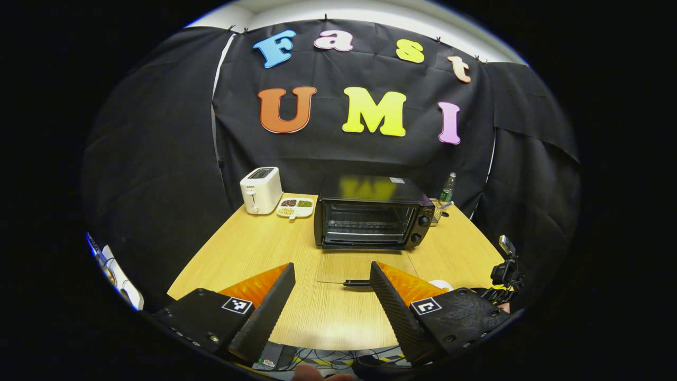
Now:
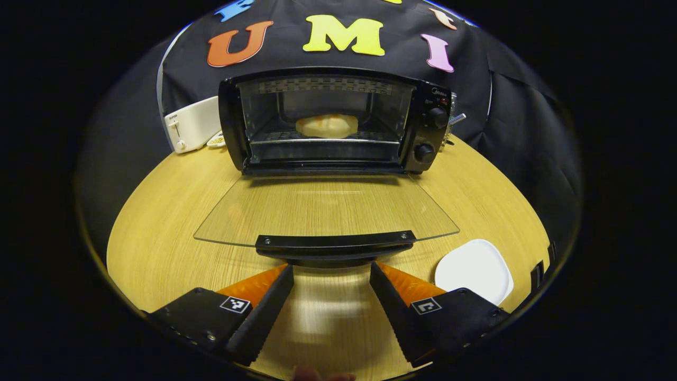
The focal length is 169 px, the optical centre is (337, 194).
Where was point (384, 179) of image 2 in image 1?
[394, 251]
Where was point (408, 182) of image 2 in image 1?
[406, 252]
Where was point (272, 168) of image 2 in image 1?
[337, 245]
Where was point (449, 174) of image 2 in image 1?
[434, 244]
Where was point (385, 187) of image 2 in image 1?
[394, 255]
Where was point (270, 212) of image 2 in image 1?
[337, 268]
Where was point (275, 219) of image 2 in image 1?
[341, 271]
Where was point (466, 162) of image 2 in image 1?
[452, 231]
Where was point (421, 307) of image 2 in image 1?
on the gripper
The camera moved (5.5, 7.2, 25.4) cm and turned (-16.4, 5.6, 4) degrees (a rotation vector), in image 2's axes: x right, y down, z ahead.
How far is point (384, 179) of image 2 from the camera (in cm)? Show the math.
In image 1: (394, 251)
Lens distortion: too large to triangulate
Depth by eye ≈ 26.8 cm
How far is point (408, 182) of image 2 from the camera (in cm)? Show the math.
In image 1: (406, 252)
Lens distortion: too large to triangulate
Depth by eye ≈ 26.3 cm
